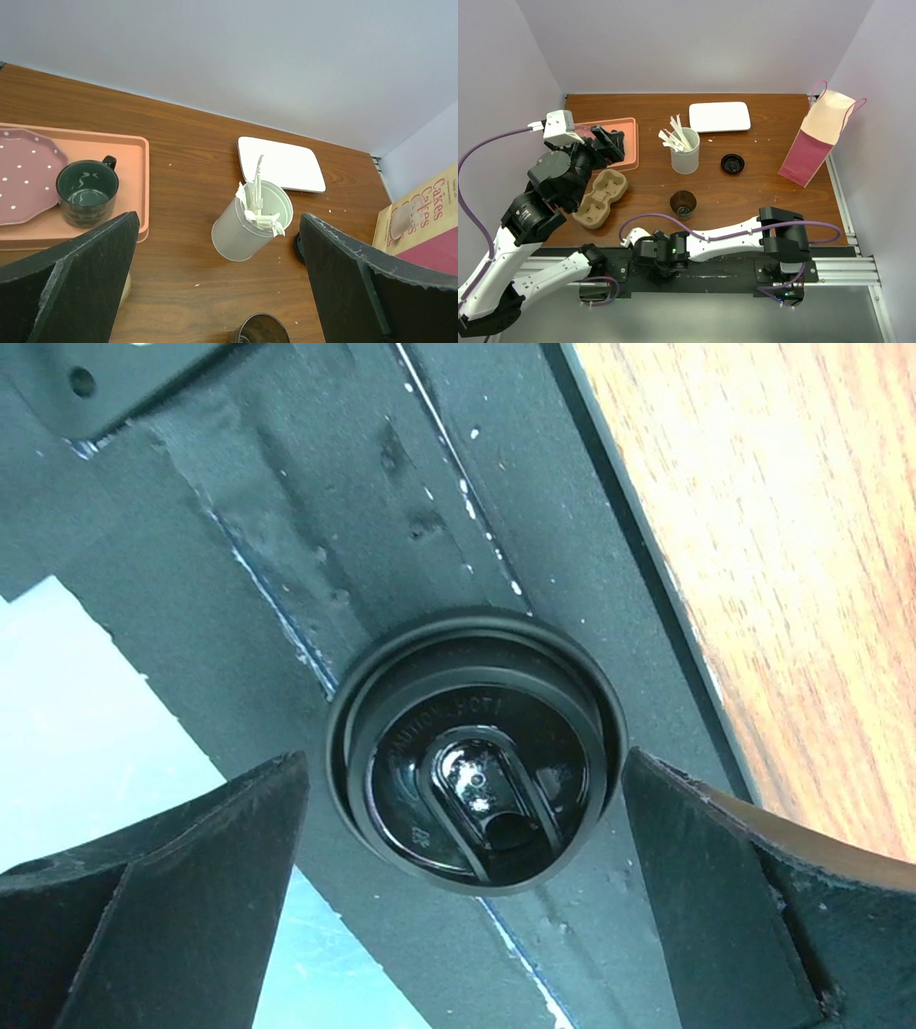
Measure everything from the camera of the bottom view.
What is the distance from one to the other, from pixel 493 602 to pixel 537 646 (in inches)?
0.68

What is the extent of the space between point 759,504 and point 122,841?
6.15 inches

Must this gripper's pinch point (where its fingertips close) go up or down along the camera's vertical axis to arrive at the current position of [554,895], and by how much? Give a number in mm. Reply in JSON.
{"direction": "down", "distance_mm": 52}

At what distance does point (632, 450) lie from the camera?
13.8cm

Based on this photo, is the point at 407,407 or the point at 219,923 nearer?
the point at 219,923

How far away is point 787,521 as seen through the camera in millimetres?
143

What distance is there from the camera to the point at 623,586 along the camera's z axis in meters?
0.15

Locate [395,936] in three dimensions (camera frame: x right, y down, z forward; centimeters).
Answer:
(-2.7, 8.8, 20.3)

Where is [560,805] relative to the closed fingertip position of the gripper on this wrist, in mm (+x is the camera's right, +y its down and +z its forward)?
(26, 12, 1)

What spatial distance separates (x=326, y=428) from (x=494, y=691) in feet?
0.25

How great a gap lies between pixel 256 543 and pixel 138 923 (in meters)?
0.10

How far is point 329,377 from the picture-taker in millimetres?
133

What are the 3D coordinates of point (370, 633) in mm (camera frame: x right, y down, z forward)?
(-28, -17, 158)

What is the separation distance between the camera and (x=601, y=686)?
0.516ft

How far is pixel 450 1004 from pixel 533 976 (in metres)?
0.04

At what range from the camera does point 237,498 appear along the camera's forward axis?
0.471 ft

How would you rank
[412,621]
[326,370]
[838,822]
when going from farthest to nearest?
[838,822]
[412,621]
[326,370]

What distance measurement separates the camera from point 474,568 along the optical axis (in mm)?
151

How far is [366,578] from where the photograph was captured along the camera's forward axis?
0.15m

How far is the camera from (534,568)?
0.497ft

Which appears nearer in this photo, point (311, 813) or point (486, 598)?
point (486, 598)

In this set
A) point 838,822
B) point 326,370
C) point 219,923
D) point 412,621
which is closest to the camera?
point 219,923

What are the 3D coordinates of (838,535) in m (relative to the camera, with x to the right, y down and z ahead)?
(0.095, -0.041, 0.144)

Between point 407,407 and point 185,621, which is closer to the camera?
point 407,407

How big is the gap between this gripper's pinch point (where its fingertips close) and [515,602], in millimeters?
46

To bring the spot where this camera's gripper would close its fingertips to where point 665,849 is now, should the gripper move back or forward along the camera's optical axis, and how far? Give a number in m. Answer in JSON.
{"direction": "back", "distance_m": 0.028}

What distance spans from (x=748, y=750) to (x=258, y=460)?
0.16m
